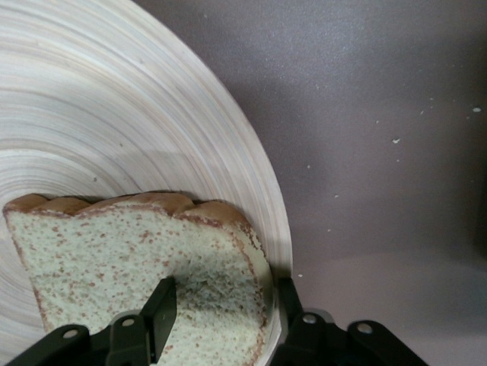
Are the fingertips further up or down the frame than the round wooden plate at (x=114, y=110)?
down
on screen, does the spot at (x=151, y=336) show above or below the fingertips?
below
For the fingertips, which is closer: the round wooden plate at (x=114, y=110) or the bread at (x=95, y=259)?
the bread
